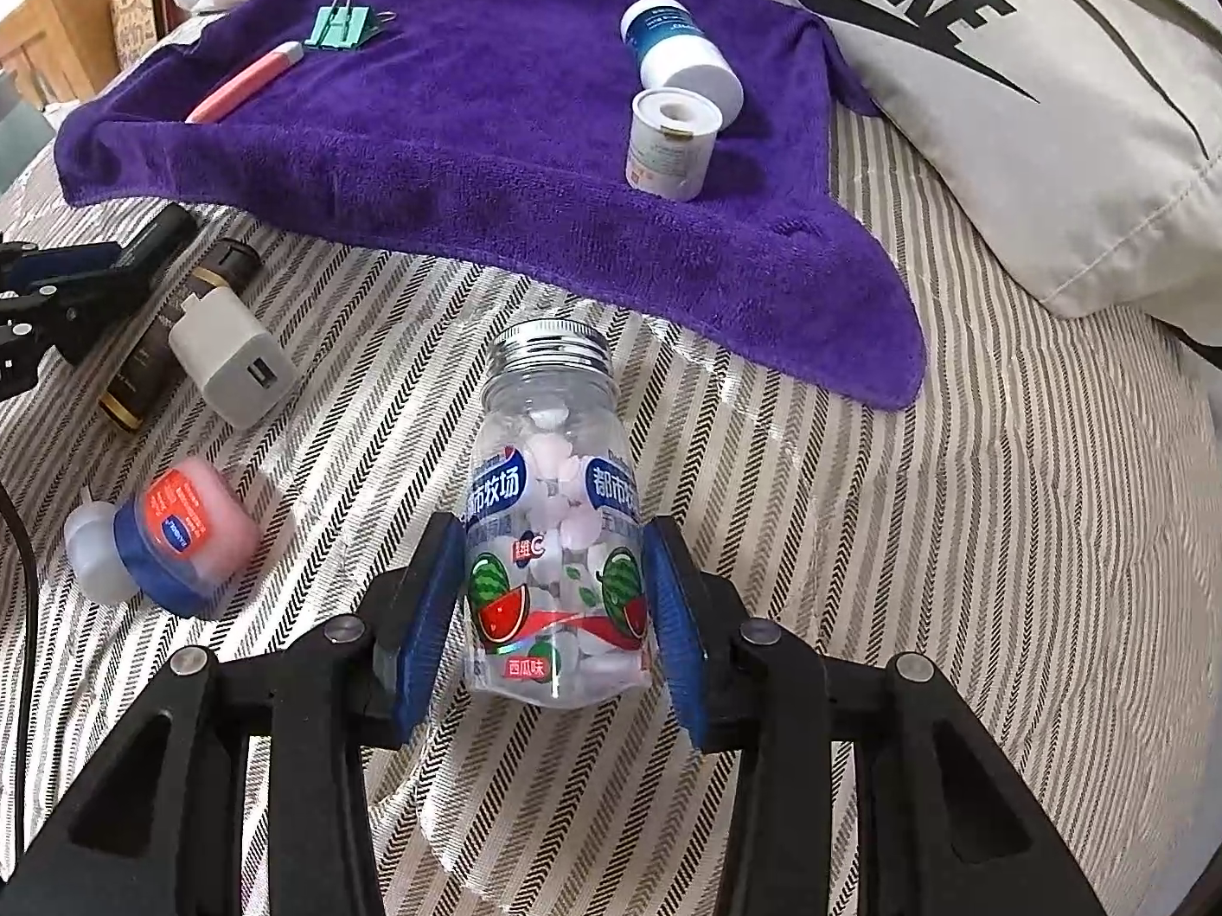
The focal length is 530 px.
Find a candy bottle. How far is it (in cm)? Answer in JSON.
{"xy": [556, 550], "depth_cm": 8.8}
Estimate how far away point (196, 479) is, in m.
0.112
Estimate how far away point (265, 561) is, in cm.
12.0
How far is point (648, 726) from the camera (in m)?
0.103
